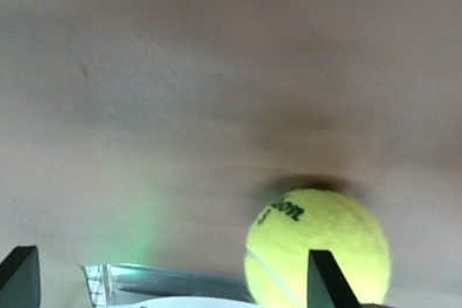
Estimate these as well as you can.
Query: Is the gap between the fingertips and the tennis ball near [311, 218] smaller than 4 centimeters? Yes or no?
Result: No
